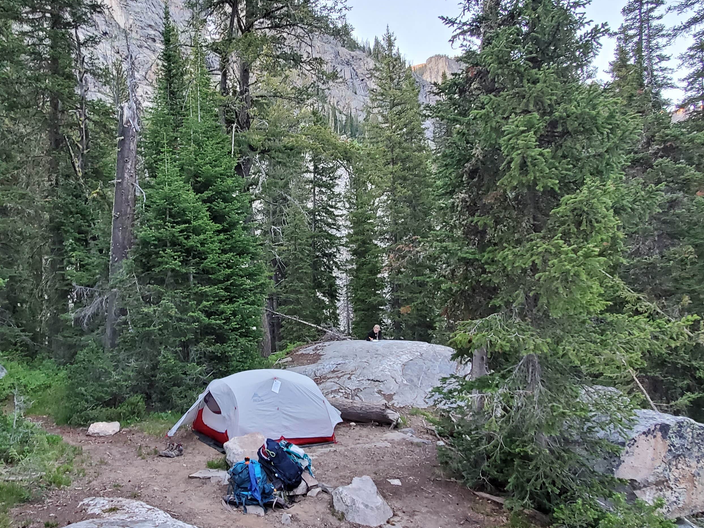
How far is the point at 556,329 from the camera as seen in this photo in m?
7.65

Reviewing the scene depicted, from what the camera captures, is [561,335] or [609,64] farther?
[609,64]

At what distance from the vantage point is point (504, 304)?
8196 mm

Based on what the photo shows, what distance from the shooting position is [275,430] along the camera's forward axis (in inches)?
369

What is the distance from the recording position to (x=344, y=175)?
44.9m

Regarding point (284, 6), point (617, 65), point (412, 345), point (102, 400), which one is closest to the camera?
point (102, 400)

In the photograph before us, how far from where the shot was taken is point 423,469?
8.98 metres

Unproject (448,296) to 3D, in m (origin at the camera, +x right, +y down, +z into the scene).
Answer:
(1.55, 0.55, 9.13)

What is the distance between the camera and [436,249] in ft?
28.6

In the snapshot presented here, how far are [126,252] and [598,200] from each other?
974 cm

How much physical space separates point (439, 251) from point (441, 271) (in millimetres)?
586

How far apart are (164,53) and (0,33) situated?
6.38 meters

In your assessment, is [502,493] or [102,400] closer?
[502,493]

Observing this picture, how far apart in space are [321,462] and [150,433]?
3649mm

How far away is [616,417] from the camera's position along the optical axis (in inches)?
293

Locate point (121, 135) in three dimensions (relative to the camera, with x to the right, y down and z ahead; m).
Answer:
(-5.81, -3.22, 11.23)

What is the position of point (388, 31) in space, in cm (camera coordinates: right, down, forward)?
(164, -1309, 2798)

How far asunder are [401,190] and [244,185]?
12245mm

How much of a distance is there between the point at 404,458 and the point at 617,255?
499cm

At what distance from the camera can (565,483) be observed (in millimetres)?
7510

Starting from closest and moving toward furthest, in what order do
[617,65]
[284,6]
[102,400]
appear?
[102,400]
[284,6]
[617,65]

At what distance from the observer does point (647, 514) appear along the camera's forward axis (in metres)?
7.08

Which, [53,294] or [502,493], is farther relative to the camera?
[53,294]
